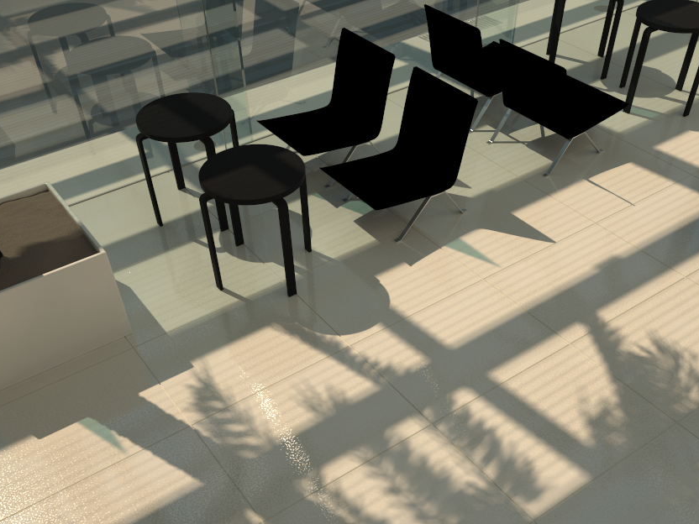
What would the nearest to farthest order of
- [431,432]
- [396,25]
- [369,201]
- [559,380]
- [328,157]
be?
[431,432], [559,380], [369,201], [328,157], [396,25]

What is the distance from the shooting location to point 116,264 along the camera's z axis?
17.8ft

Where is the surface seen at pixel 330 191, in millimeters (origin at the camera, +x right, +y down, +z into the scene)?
(-152, -548, 6134)

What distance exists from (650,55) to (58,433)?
6.87 m

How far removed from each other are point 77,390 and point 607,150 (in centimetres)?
472

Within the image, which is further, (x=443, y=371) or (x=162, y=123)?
(x=162, y=123)

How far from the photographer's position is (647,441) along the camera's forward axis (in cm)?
399

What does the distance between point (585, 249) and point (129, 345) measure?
10.7 ft

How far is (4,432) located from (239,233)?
2.16 m

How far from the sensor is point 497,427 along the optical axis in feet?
13.4

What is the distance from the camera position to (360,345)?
4.67m

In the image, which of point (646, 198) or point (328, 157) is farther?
point (328, 157)

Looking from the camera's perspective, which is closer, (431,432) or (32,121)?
(431,432)

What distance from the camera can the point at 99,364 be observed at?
4597mm

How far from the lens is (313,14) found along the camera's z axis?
6.61 metres

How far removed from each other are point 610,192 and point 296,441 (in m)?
3.44

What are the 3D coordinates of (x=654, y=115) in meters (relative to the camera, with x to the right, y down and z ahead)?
(2.77, -1.30, 7.02)

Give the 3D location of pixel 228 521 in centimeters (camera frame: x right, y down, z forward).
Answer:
(-63, 133, 363)

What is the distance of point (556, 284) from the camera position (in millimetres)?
5118

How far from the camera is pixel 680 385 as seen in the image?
14.2 ft

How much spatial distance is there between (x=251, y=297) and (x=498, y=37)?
3996 mm

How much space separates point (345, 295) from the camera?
5081 mm

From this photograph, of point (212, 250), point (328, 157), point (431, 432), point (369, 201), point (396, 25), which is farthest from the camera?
point (396, 25)
